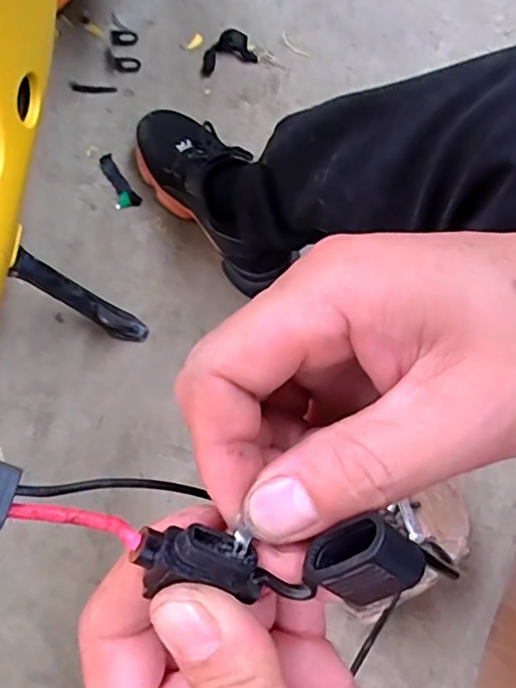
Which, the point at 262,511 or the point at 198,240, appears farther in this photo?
the point at 198,240

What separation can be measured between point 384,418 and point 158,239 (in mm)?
617

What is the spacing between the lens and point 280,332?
13.8 cm

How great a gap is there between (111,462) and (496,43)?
0.793 m

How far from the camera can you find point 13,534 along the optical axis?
60.8 cm

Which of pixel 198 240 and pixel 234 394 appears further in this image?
pixel 198 240

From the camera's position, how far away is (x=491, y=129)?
301 mm

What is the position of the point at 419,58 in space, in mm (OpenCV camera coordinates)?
(230, -408, 806)

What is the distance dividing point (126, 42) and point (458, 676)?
87.1 centimetres

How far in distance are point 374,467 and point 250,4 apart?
0.857 metres

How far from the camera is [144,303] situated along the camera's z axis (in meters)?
0.685

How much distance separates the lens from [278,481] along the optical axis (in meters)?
0.141

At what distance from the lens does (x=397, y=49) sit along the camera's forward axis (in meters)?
0.809

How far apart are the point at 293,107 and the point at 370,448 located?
0.736m

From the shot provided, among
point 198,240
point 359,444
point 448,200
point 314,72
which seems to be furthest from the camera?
point 314,72

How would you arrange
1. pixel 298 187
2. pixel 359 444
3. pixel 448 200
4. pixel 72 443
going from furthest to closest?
pixel 72 443 > pixel 298 187 > pixel 448 200 > pixel 359 444

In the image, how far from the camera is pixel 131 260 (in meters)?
0.711

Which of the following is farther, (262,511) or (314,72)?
(314,72)

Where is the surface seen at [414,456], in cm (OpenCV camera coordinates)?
(3.6, 2.6, 13.2)

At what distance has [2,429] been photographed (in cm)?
64.6

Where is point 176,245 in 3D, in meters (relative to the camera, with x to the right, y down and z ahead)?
(-0.101, -0.122, 0.713)

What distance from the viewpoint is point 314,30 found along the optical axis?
80.9 cm

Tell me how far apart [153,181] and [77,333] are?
0.212 m
